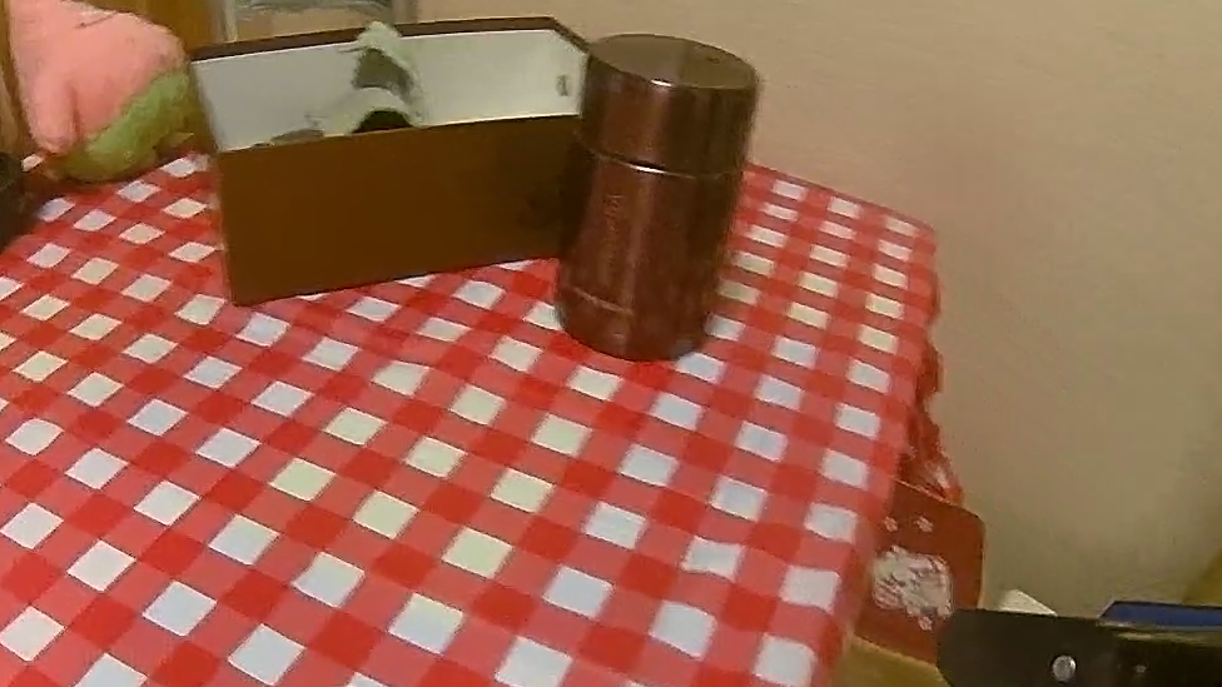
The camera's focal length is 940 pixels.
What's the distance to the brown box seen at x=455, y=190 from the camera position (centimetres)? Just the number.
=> 62.5
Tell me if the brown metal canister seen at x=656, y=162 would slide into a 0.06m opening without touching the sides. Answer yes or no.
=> no
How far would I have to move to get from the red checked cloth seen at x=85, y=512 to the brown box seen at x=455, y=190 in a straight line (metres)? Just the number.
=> 0.329
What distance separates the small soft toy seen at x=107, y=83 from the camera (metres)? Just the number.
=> 0.681
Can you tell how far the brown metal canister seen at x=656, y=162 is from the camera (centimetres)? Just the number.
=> 51.6
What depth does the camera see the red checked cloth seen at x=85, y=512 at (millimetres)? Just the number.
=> 469
